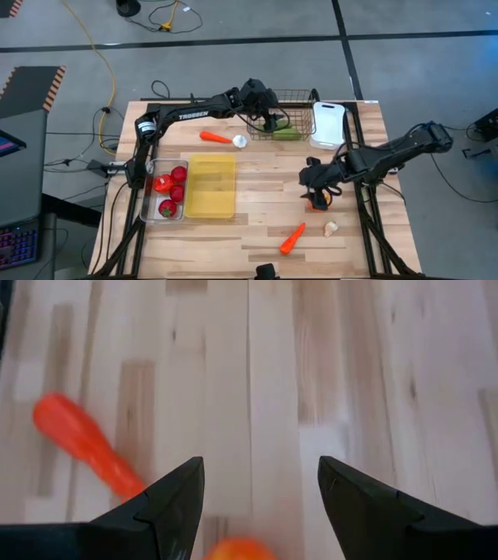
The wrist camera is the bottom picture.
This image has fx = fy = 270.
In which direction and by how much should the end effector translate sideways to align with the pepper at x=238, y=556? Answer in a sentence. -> Laterally, the pepper at x=238, y=556 lies away from the gripper tips by 0.9 cm left.
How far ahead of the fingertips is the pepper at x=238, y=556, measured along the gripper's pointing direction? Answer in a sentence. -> The fingertips would draw even with the pepper at x=238, y=556 after a forward move of 5.0 cm.
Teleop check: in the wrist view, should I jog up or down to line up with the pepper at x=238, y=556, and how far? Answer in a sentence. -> Viewed through the wrist-mounted camera, the pepper at x=238, y=556 is displaced vertically from the gripper's boresight by 10.2 cm down.
